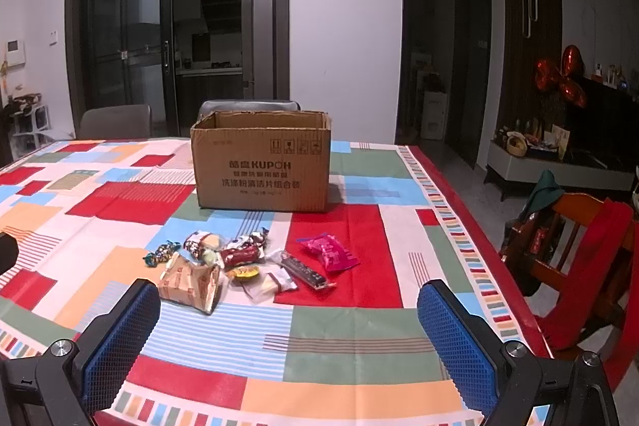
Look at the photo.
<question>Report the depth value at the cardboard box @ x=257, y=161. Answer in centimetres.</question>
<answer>51.6 centimetres.</answer>
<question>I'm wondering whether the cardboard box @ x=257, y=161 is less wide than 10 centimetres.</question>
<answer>No.</answer>
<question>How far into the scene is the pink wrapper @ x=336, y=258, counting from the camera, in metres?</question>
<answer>0.414 metres.</answer>
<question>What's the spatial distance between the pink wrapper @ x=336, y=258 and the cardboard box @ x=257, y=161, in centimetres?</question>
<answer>20.7 centimetres.</answer>
